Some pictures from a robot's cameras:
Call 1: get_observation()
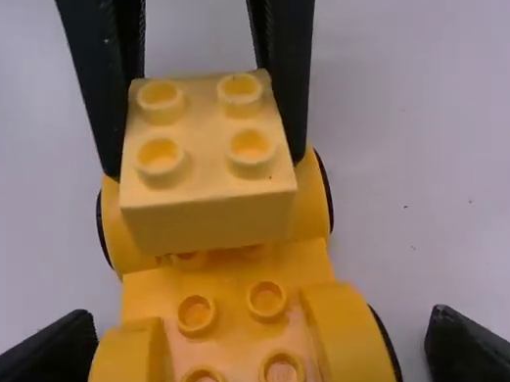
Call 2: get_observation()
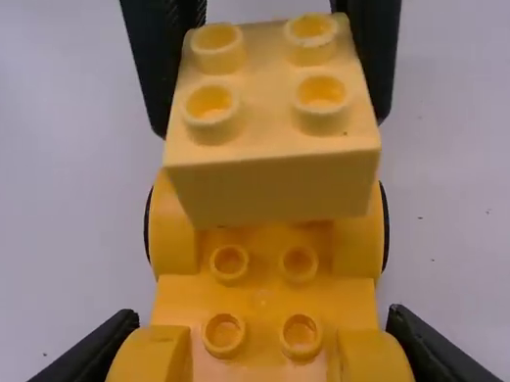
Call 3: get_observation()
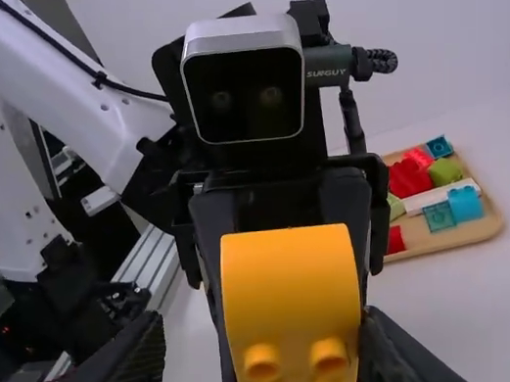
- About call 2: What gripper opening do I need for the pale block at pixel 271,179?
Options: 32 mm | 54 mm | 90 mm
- 32 mm
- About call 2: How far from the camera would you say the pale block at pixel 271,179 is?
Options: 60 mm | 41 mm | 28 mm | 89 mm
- 60 mm
